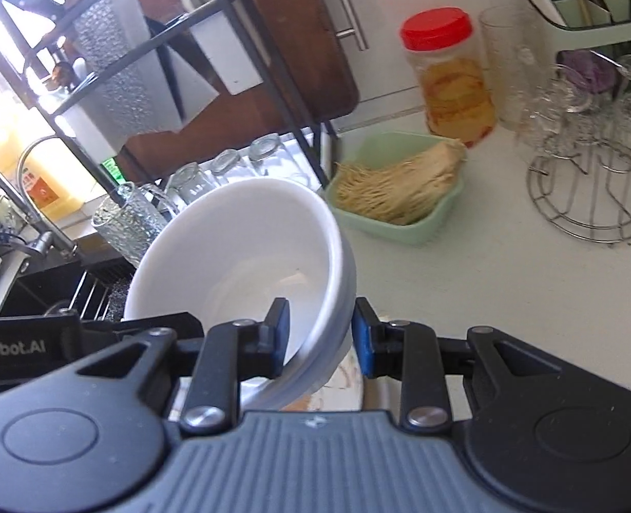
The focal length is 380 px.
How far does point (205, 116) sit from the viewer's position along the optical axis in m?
0.475

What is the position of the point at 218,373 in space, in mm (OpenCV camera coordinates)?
(-20, 24, 74)

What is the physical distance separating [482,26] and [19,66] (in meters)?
0.922

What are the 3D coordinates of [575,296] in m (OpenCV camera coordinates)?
(0.234, 0.043, 0.283)

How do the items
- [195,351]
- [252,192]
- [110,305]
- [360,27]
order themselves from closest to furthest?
[195,351] < [252,192] < [360,27] < [110,305]

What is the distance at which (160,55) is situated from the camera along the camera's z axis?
1.096 feet

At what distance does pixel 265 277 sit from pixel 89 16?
0.343 m

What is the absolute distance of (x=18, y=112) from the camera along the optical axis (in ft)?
1.945

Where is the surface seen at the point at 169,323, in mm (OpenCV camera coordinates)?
(-61, 29, 149)

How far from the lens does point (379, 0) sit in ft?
1.291

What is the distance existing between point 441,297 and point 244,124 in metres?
0.337

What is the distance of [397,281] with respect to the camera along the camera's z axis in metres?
0.378

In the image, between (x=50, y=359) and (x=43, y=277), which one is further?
(x=43, y=277)

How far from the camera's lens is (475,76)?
1.268 feet

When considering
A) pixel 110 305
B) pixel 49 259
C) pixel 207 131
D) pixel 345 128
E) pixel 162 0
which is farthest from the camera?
pixel 49 259

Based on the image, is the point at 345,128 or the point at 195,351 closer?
the point at 195,351

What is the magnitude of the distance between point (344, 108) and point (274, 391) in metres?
0.406

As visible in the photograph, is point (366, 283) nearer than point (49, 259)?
Yes

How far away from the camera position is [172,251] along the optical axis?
0.593ft

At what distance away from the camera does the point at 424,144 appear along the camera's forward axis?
398mm

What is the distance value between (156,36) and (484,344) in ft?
1.247

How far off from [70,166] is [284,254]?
0.799 meters

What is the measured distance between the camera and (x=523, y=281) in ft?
1.040
